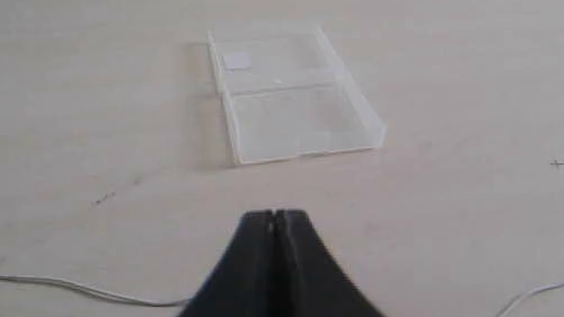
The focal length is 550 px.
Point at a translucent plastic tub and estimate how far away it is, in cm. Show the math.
Location: (293, 103)
Opposite edges: (223, 97), (354, 80)
Size in pixels = sqrt((354 - 223)^2 + (97 - 80)^2) = 132 px
Physical size: about 11.7 cm
Distance = focal length * physical size / size in pixels = 550 * 11.7 / 132 = 48.8 cm
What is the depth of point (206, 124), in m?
0.436
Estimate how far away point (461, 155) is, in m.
0.407
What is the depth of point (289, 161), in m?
0.400
